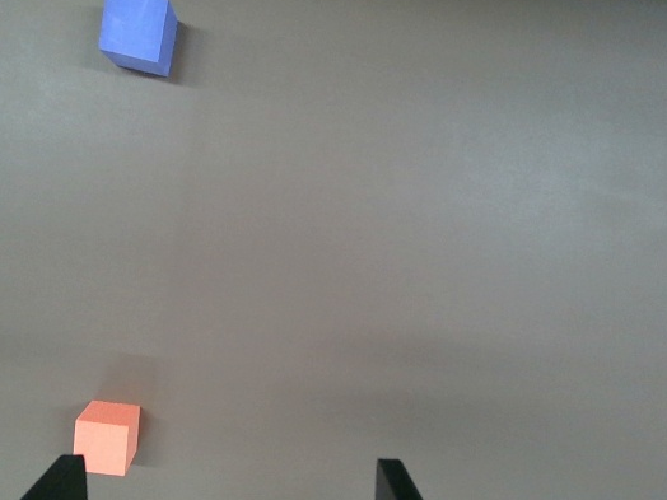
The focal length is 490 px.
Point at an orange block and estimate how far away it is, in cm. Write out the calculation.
Pixel: (107, 425)
Opposite edges: (102, 474), (109, 403)
Apparent span = sqrt((109 - 102)^2 + (474 - 403)^2) = 71 px
Real span: about 8.2 cm
Depth = focal length * real span / apparent span = 490 * 8.2 / 71 = 56.6 cm
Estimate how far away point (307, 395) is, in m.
0.617
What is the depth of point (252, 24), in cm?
53.5
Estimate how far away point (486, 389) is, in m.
0.624
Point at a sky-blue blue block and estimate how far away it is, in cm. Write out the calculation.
Pixel: (139, 26)
Opposite edges: (101, 24), (174, 36)
Apparent span = sqrt((174 - 101)^2 + (36 - 24)^2) = 74 px
Real span: about 7.3 cm
Depth = focal length * real span / apparent span = 490 * 7.3 / 74 = 48.3 cm
